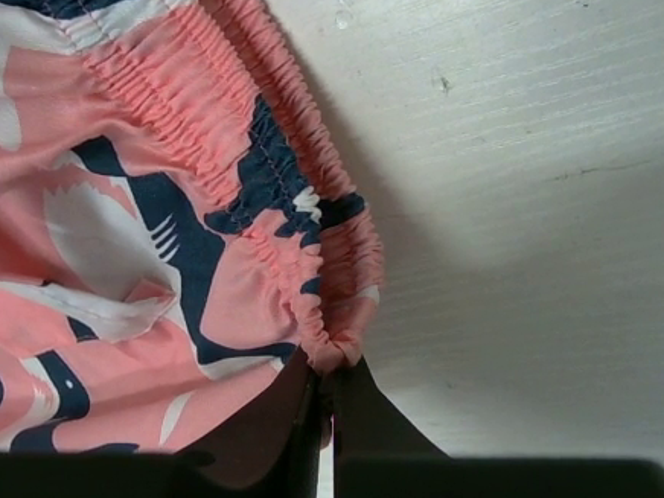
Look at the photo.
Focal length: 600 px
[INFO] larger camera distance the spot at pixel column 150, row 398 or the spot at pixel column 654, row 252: the spot at pixel column 150, row 398
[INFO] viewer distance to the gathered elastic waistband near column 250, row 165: 13.1 centimeters
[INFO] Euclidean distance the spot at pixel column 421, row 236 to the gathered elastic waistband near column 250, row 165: 4.2 centimeters
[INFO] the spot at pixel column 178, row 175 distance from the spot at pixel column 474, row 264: 7.1 centimeters
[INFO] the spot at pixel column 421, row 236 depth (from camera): 13.8 centimeters
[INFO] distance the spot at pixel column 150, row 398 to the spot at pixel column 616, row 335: 13.3 centimeters
